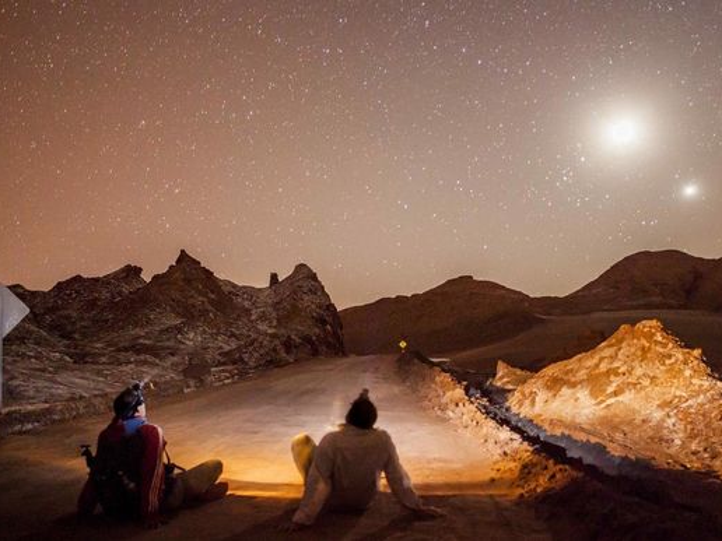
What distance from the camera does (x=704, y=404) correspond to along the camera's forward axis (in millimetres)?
12864

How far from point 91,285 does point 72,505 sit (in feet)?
138

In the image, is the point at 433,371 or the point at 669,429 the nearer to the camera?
the point at 669,429

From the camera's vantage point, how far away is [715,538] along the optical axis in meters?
4.53

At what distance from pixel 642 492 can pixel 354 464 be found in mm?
5528

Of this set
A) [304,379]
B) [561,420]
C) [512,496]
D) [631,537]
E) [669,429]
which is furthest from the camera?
[304,379]

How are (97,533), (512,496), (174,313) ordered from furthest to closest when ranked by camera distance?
(174,313) → (512,496) → (97,533)

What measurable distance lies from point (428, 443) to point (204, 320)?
3725 cm

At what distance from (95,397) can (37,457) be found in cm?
815

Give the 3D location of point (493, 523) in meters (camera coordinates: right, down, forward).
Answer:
(1.24, 2.37, 5.70)

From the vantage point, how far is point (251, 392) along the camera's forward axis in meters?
23.2

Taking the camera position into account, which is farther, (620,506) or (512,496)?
(512,496)

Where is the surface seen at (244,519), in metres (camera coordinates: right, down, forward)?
(-1.10, 2.35, 5.91)

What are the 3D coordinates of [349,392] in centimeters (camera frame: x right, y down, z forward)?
(-39, 418, 2122)

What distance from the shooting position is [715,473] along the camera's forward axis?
10.4 metres

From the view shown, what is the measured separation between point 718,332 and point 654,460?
222 ft

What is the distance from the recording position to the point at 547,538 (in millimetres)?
5250

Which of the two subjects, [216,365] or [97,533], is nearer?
[97,533]

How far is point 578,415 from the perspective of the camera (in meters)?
16.3

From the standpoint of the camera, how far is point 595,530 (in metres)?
5.18

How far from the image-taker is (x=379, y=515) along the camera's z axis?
5921mm

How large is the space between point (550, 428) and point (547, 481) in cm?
919

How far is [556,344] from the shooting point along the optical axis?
242ft
